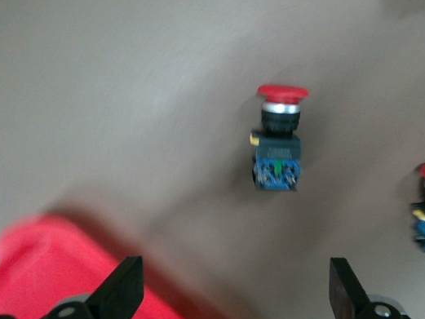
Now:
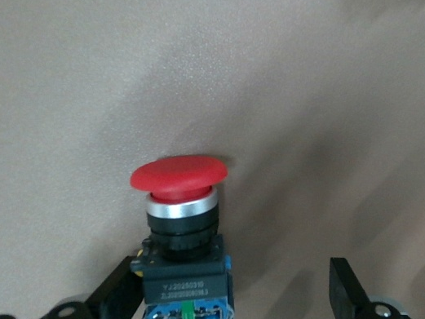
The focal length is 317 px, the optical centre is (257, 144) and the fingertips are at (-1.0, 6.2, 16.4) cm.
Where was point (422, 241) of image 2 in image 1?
[408, 158]
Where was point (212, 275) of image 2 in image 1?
[294, 147]
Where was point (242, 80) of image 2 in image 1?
[317, 46]
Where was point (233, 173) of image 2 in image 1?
[306, 98]
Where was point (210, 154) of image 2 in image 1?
[294, 86]
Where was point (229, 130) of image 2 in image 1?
[307, 74]
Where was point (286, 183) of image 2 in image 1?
[334, 111]
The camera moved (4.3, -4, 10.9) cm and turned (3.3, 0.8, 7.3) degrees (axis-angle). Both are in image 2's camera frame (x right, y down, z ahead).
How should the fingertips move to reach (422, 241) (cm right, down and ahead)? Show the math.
Match in image 1: (408, 158)
Lens distortion: small
Without the rotation = (408, 158) rotated by (-3.3, -0.8, -7.3) degrees = (405, 157)
Parallax in y = 157 - 241 = -84 px
Pixels from centre = 157 - 144 = 13 px
Depth = (focal length * move down - pixels from centre * move ahead) / parallax = (317 * (-4) - 13 * 10.9) / (-84) = (-1268 - 141.7) / (-84) = -1409.7 / (-84) = 16.8 cm
Right of the camera = (x - centre x) * depth / focal length = (422 - 257) * 16.8 / 317 = 8.7 cm
Down from the camera = (y - centre y) * depth / focal length = (241 - 144) * 16.8 / 317 = 5.1 cm
Offset = (right, down, depth) - fingertips = (8.7, 5.1, 16.8) - (-1.0, 6.2, 16.4) = (9.7, -1.1, 0.4) cm
Between the fingers? no
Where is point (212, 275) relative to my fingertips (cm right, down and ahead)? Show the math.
Match in image 1: (294, 147)
Lens distortion: small
Without the rotation = (294, 147) rotated by (-3.3, -0.8, -7.3) degrees = (291, 161)
Parallax in y = 161 - 275 = -114 px
Pixels from centre = 161 - 144 = 17 px
Depth = (focal length * move down - pixels from centre * move ahead) / parallax = (317 * (-4) - 17 * 10.9) / (-114) = (-1268 - 185.3) / (-114) = -1453.3 / (-114) = 12.7 cm
Right of the camera = (x - centre x) * depth / focal length = (212 - 257) * 12.7 / 317 = -1.8 cm
Down from the camera = (y - centre y) * depth / focal length = (275 - 144) * 12.7 / 317 = 5.2 cm
Offset = (right, down, depth) - fingertips = (-1.8, 5.2, 12.7) - (-1.0, 6.2, 16.4) = (-0.8, -1.0, -3.7) cm
Between the fingers? maybe
